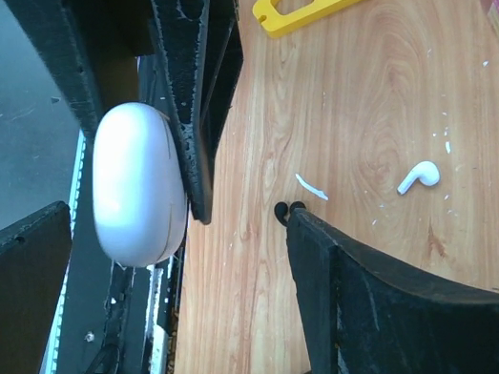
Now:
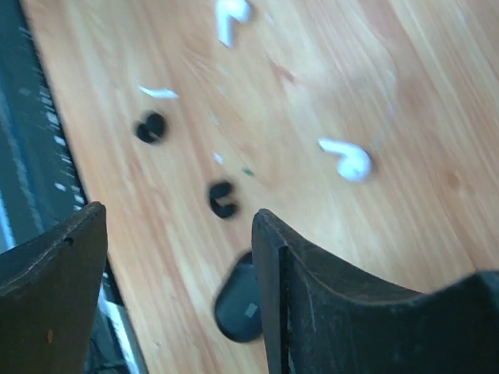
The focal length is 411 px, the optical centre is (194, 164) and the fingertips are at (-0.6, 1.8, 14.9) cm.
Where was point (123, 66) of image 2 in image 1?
[287, 145]
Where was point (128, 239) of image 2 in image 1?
[211, 287]
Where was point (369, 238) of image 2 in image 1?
out of view
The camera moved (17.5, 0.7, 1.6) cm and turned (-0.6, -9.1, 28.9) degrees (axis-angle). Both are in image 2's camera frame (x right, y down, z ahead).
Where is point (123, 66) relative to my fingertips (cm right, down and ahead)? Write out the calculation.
Same point in image 1: (287, 145)
Lens distortion: small
With the camera's turn undone = (287, 145) rotated by (0.6, 9.1, -28.9) degrees = (333, 79)
Parallax in x = 333 - 123 = 210 px
Pixels from centre = 333 - 194 = 139 px
Depth = (focal length × move right - pixels from centre × move ahead) / parallax = (411 × 17.5 - 139 × 1.6) / 210 = (7192.5 - 222.4) / 210 = 6970.1 / 210 = 33.2 cm
Right of the camera = (x - centre x) × depth / focal length = (123 - 194) × 33.2 / 411 = -5.7 cm
Down from the camera = (y - centre y) × depth / focal length = (66 - 164) × 33.2 / 411 = -7.9 cm
Offset = (right, down, depth) - fingertips = (-5.7, -7.9, 33.2) - (-0.6, 1.8, 14.9) = (-5.1, -9.7, 18.3) cm
Would the fingertips close on that exact spot? no
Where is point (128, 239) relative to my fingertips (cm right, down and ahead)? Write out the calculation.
Same point in image 1: (211, 287)
Lens distortion: small
With the camera's turn undone = (211, 287) rotated by (0.6, 9.1, -28.9) degrees = (333, 246)
Parallax in x = 333 - 128 = 205 px
Pixels from centre = 333 - 194 = 139 px
Depth = (focal length × move right - pixels from centre × move ahead) / parallax = (411 × 17.5 - 139 × 1.6) / 205 = (7192.5 - 222.4) / 205 = 6970.1 / 205 = 34.0 cm
Right of the camera = (x - centre x) × depth / focal length = (128 - 194) × 34.0 / 411 = -5.5 cm
Down from the camera = (y - centre y) × depth / focal length = (239 - 164) × 34.0 / 411 = 6.2 cm
Offset = (right, down, depth) - fingertips = (-5.5, 6.2, 34.0) - (-0.6, 1.8, 14.9) = (-4.9, 4.4, 19.1) cm
Would the fingertips close on that exact spot? no
